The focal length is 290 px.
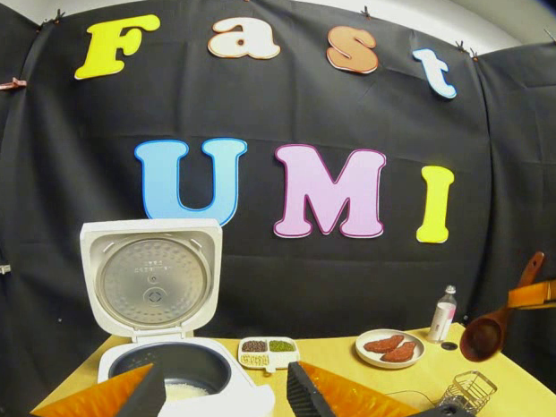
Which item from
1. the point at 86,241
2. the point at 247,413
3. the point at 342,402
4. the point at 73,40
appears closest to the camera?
the point at 342,402

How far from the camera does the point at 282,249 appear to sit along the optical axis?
84.2cm

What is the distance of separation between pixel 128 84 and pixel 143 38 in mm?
225

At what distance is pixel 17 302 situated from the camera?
61.4 cm

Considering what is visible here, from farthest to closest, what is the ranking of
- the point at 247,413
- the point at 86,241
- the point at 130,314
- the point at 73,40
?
the point at 73,40, the point at 130,314, the point at 86,241, the point at 247,413

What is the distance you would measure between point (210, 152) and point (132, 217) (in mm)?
325

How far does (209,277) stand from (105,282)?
18.5 centimetres

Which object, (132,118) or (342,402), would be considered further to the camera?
(132,118)

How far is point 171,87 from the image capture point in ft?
2.568

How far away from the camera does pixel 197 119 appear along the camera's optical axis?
800 millimetres

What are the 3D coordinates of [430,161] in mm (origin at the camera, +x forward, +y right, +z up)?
(892, 537, 194)

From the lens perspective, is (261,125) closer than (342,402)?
No

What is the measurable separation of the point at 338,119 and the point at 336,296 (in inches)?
24.74

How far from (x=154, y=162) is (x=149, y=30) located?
1.907 ft

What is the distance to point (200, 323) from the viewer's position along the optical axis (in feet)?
1.624

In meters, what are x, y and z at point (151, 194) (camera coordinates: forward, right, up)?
(0.777, -0.365, 0.052)

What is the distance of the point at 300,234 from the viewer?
2.785 ft

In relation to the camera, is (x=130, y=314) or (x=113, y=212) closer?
(x=130, y=314)

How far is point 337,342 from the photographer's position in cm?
74.5

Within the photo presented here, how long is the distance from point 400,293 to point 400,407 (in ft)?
3.018

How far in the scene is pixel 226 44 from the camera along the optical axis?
809mm

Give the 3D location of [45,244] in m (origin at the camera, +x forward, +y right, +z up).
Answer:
(0.694, -0.745, -0.116)

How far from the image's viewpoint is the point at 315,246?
0.853 m
